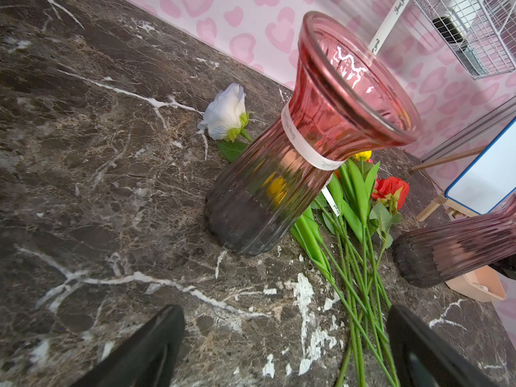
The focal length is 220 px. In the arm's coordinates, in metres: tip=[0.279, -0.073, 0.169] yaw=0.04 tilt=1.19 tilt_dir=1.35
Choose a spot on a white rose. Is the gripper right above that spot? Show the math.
White rose: at (224, 114)
Spot straight below the gripper: (190, 342)
Gap right in the image: about -0.032 m (as if seen from straight overhead; perspective puts the point's pixel right of the landing spot)
Gap up in the image: about 0.228 m
Image right, in the arm's axes = (cos(yaw), sin(yaw)) = (cos(0.04), sin(0.04)) = (0.999, 0.040)
Image up, in the arm's axes = (-sin(yaw), cos(yaw)) = (-0.040, 0.999)
Move = gap right * image right + gap up * image up = -0.032 * (0.999, 0.040) + 0.228 * (-0.040, 0.999) = (-0.041, 0.226) m
New position = tip + move = (0.279, -0.073) + (-0.041, 0.226) = (0.238, 0.153) m
Distance to move = sqrt((-0.041)^2 + 0.226^2) = 0.230 m
Lined up (within 0.02 m)? 0.230 >= 0.02, so no
